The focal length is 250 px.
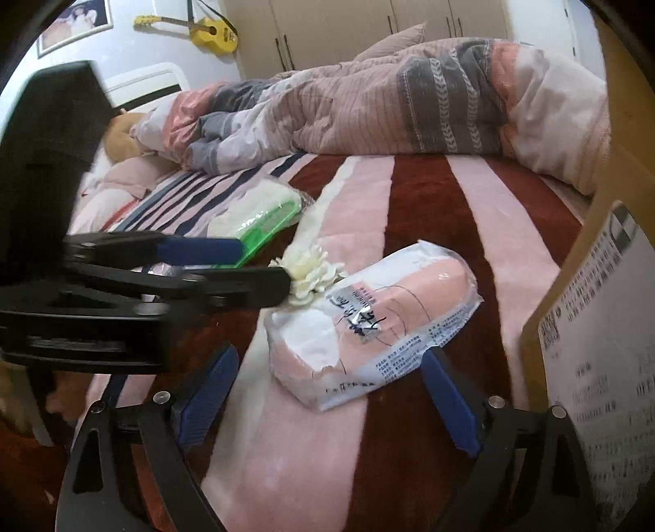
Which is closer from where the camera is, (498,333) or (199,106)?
(498,333)

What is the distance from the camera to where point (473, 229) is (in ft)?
0.56

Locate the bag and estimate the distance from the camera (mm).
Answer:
(262, 221), 205 mm

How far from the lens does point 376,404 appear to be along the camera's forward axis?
0.11 meters

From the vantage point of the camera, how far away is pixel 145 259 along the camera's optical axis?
123 mm

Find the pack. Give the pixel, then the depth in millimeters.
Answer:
(368, 319), 116 millimeters

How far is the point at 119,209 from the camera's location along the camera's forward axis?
510mm

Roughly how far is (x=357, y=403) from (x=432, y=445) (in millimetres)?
43

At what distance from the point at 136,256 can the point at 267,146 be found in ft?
1.43

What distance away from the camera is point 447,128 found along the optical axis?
28.5 cm

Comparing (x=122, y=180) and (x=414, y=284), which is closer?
(x=414, y=284)

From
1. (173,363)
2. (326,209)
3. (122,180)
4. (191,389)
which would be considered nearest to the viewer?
(191,389)

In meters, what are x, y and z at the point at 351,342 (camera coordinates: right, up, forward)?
(0.011, -0.029, 0.114)

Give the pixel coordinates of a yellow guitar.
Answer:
(208, 30)

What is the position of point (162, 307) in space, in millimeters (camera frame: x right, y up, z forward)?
(-52, -9, 68)

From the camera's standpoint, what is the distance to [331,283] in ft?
0.45

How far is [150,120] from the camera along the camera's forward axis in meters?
0.52

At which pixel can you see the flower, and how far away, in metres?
(309, 274), 0.135 metres

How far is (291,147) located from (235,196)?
0.686 ft

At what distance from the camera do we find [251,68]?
57.73 inches

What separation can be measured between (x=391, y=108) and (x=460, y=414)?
1.176 feet
